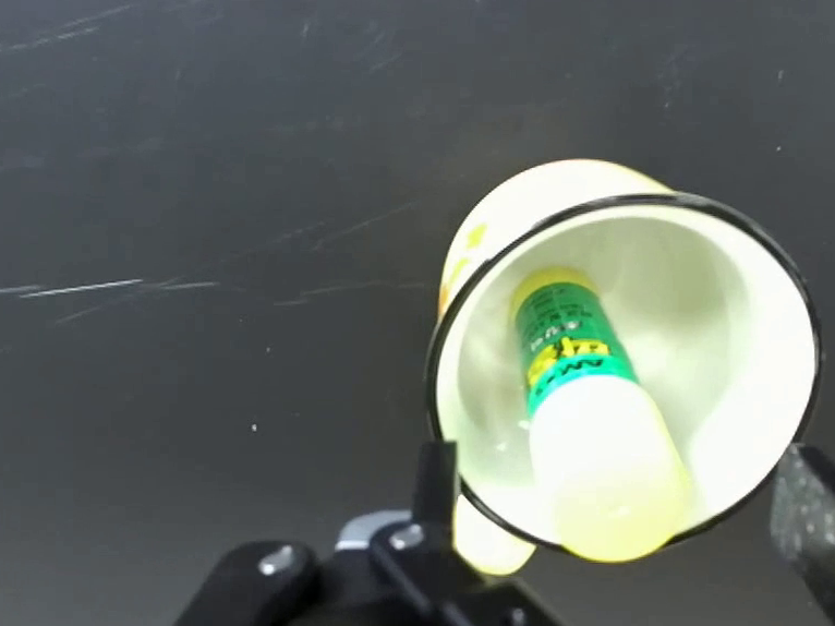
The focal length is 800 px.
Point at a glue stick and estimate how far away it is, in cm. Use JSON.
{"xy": [612, 481], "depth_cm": 17.4}
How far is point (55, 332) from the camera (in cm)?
26.9
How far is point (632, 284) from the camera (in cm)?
25.4
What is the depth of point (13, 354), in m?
0.271
